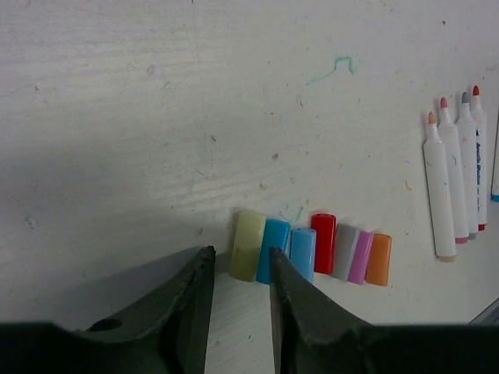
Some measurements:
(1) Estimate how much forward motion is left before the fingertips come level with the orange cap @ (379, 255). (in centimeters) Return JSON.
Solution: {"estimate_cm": 3.0}
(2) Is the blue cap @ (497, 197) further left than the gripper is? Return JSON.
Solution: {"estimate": false}
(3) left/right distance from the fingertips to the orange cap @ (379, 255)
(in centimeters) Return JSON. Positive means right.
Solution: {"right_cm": 7.8}
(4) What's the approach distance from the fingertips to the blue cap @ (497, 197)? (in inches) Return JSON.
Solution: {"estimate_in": 4.3}
